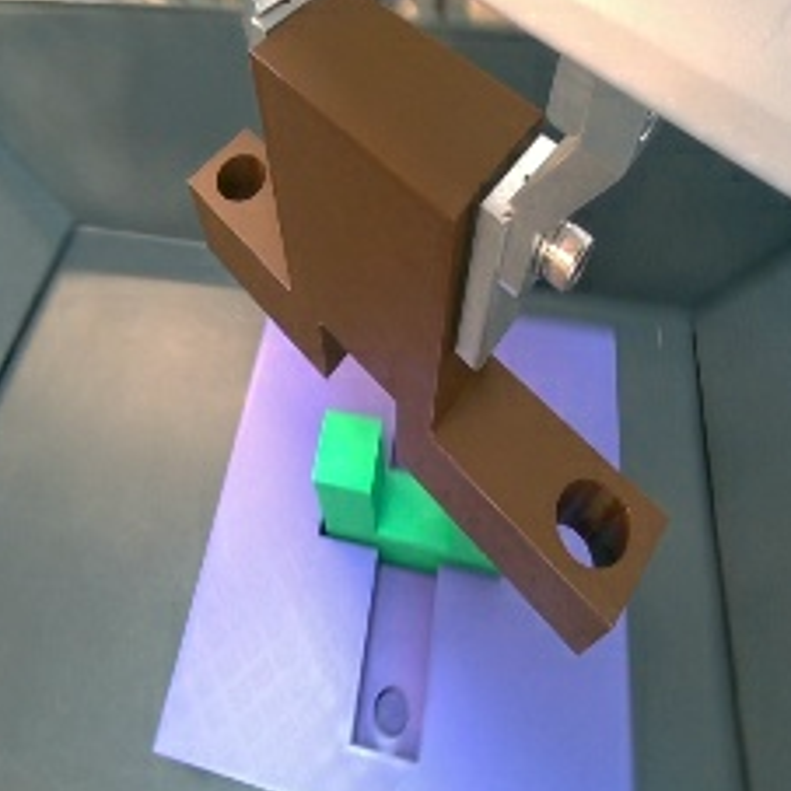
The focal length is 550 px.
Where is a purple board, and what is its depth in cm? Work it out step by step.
Position in the image: (267, 687)
Edges: (212, 543), (625, 653)
Size in the image = √((625 - 212)² + (653 - 543)²) = 427 px
True size ≈ 22.5 cm
Depth = focal length × true size / size in the image = 550 × 22.5 / 427 = 29.0 cm
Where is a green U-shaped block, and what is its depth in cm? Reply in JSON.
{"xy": [365, 502], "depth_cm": 27.2}
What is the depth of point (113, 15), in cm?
37.5
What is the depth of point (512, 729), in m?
0.265
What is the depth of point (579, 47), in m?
0.070
